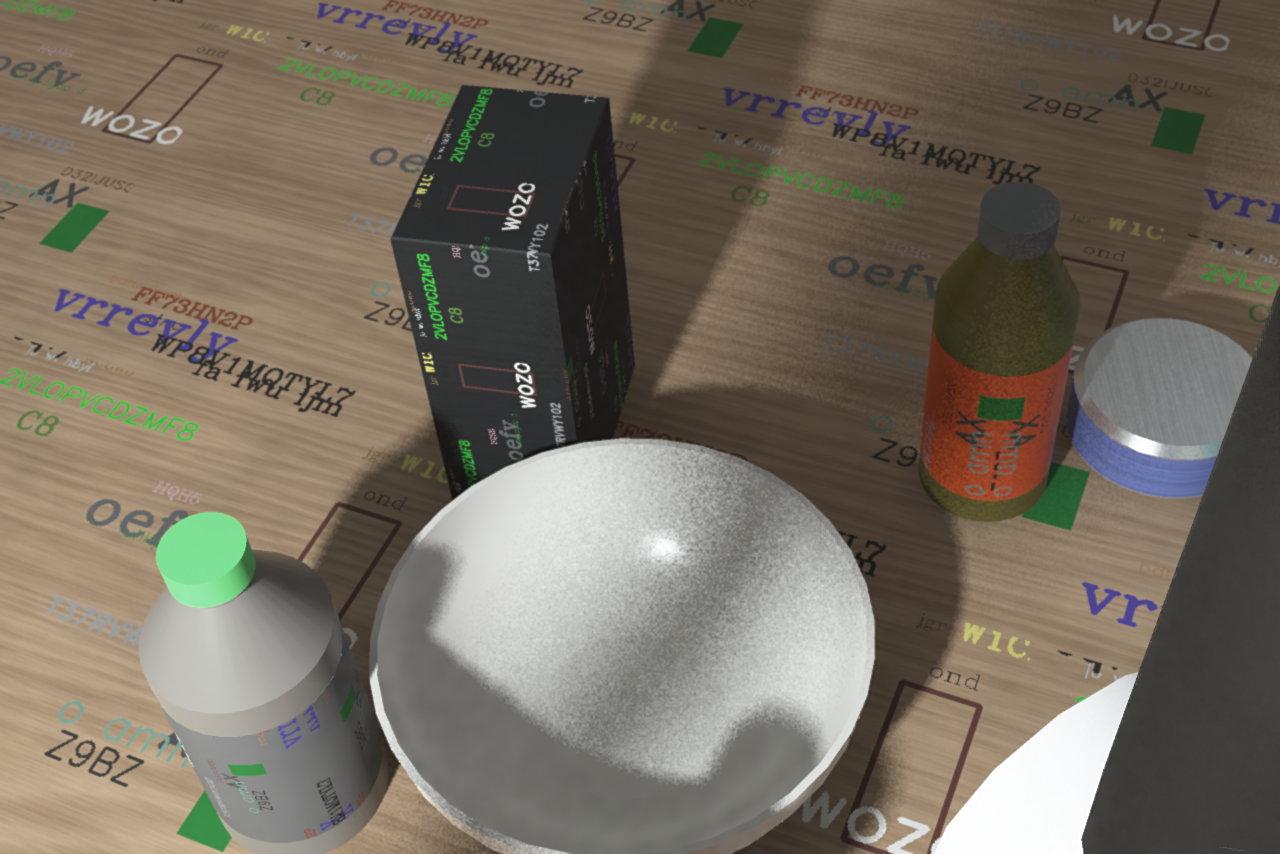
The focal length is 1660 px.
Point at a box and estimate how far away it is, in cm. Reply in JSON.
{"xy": [517, 279], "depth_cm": 63.9}
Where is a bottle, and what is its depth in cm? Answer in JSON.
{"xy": [262, 690], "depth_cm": 56.5}
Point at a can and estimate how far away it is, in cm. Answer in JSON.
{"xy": [1155, 404], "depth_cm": 72.6}
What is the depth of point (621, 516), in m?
0.709
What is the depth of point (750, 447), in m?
0.770
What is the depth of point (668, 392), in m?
0.796
